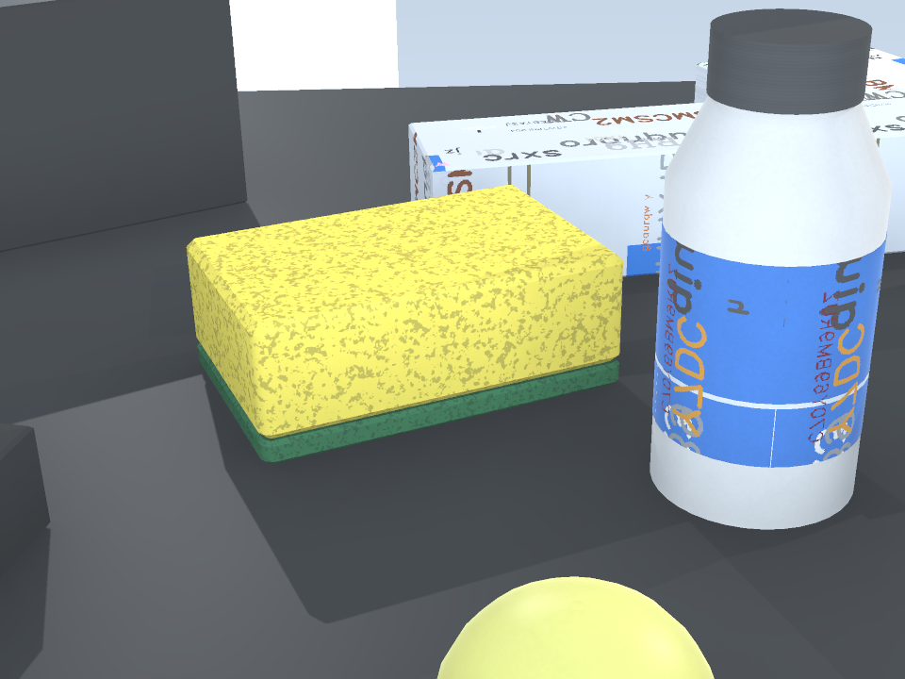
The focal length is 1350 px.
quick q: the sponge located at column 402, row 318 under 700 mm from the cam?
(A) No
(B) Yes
B
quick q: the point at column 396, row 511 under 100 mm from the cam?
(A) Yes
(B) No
B
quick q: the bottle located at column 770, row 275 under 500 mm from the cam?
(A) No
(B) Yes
B
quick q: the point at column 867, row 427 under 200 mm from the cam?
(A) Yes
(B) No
B
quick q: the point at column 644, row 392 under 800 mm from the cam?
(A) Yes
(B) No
A
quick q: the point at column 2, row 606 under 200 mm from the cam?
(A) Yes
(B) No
B
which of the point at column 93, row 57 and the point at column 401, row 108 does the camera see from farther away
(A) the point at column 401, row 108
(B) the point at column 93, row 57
A
